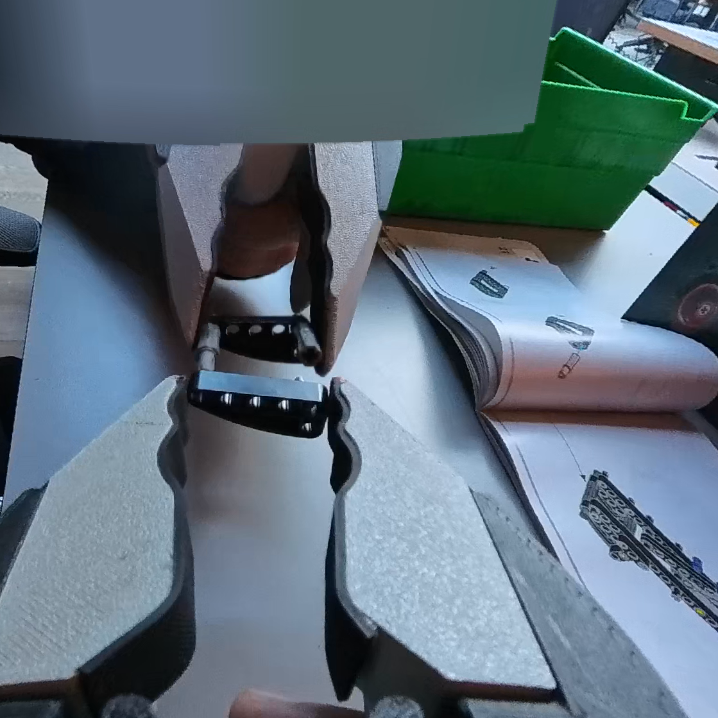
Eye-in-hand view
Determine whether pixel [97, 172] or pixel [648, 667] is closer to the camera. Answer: pixel [648, 667]
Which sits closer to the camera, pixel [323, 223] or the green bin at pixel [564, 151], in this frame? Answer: pixel [323, 223]
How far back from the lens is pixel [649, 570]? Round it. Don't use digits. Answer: twenty-four centimetres
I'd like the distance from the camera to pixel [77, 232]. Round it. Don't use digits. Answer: thirty-one centimetres
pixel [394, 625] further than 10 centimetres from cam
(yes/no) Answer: no
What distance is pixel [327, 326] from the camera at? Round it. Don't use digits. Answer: eighteen centimetres
